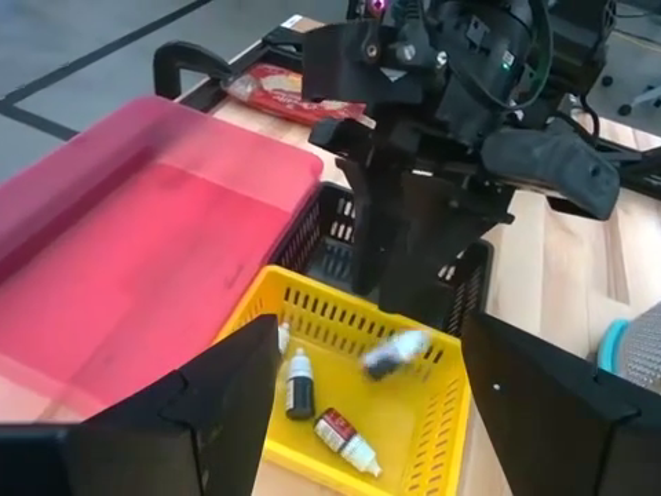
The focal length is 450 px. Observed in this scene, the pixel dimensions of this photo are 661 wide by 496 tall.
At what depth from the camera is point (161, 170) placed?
44.3 centimetres

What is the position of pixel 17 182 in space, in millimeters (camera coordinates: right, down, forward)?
(-223, -47, 319)

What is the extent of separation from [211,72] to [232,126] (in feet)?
0.603

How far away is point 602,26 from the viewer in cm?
45.7

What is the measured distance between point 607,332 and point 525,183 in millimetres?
261

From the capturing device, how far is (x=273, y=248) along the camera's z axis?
319 millimetres

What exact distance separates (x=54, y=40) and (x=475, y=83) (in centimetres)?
274.2

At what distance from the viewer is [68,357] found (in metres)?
0.300

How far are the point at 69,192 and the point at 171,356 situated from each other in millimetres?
169

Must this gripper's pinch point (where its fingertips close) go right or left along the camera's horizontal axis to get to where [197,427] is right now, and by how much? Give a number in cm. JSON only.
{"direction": "left", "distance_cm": 2.9}

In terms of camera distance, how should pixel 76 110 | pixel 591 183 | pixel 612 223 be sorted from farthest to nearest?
pixel 76 110 → pixel 612 223 → pixel 591 183

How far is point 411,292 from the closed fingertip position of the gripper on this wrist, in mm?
133

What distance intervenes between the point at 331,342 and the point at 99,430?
11.64 inches

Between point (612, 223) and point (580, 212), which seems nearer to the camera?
point (580, 212)

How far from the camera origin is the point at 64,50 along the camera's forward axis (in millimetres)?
2242

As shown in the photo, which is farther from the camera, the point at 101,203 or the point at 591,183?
the point at 101,203

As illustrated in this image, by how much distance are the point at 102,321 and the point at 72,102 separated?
2.027 m

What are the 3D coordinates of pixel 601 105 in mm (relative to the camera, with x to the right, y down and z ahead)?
(1662, -875, 2698)

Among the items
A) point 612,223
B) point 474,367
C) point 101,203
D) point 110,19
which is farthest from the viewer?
point 110,19

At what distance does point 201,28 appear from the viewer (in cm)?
265.9

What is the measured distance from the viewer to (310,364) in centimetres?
31.3

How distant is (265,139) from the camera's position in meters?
0.393

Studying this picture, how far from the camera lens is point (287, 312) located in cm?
32.5

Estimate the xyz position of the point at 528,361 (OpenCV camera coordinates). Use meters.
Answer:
(0.035, 0.020, 0.077)

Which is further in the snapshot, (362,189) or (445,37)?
(362,189)

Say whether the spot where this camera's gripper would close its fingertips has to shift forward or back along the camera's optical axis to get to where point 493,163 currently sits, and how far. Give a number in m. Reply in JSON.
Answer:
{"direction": "forward", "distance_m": 0.068}

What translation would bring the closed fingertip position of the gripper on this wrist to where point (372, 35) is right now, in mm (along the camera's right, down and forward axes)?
(5, -104, 68)
